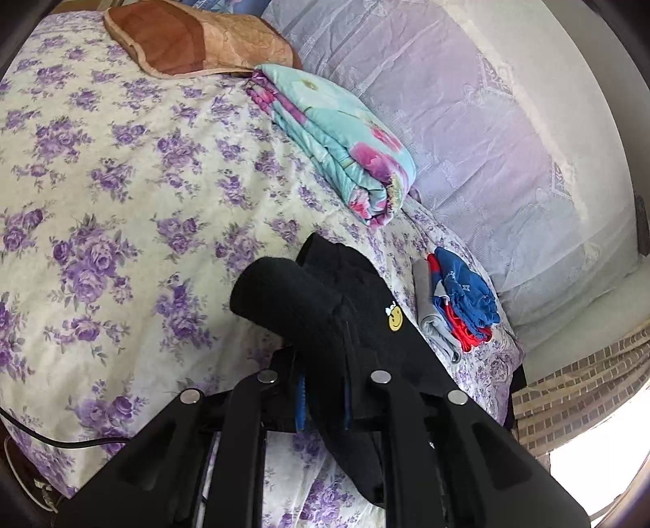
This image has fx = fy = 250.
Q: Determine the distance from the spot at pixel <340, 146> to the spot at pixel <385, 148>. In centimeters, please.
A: 16.6 centimeters
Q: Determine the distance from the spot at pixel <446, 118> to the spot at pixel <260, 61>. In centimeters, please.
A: 58.9 centimeters
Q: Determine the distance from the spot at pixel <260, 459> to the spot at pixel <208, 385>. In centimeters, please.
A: 13.2 centimeters
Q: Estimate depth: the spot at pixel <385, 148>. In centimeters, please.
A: 55.1 centimeters
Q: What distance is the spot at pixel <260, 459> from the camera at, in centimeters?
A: 4.8 centimeters
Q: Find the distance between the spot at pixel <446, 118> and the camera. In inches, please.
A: 25.0 inches
